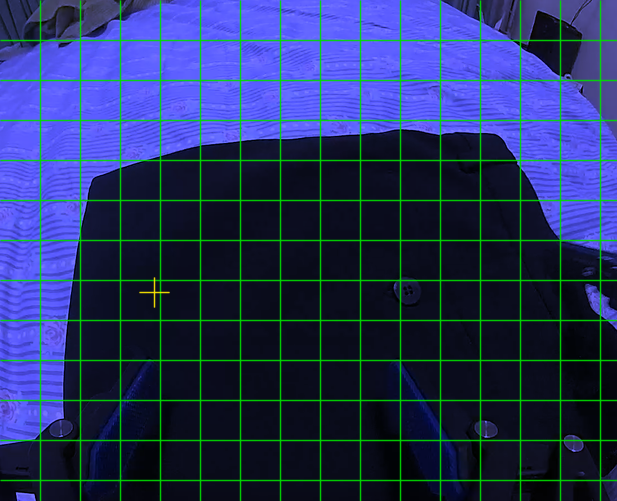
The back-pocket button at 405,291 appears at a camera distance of 0.162 m.
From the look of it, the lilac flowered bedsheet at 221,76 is 0.321 m from the camera.
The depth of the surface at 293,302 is 0.155 m.
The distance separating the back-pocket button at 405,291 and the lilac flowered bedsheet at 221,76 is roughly 0.294 m.
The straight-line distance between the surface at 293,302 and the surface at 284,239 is 0.036 m.
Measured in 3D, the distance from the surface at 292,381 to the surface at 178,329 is 0.057 m.
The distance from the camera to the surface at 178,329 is 0.145 m.
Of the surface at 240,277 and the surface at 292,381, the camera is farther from the surface at 240,277.
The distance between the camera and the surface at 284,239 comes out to 0.175 m.
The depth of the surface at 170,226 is 0.174 m.
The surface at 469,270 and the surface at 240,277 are 0.121 m apart.
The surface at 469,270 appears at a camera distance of 0.171 m.
